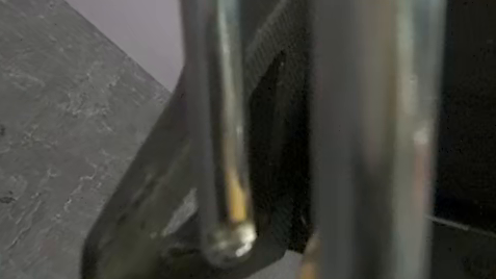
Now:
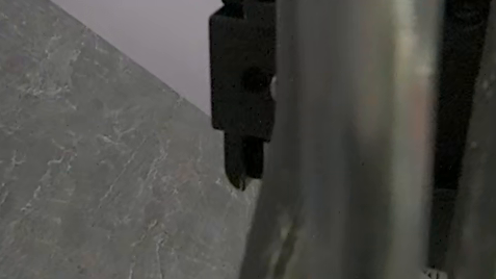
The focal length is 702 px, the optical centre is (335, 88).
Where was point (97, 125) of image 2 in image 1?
[129, 148]
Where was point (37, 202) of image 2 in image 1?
[67, 214]
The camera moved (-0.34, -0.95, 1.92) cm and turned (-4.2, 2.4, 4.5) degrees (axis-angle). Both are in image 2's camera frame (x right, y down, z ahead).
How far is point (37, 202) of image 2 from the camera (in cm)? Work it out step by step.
Match in image 1: (67, 214)
Lens distortion: small, but non-square pixels can throw off triangulation
Estimated depth ≈ 47.2 cm
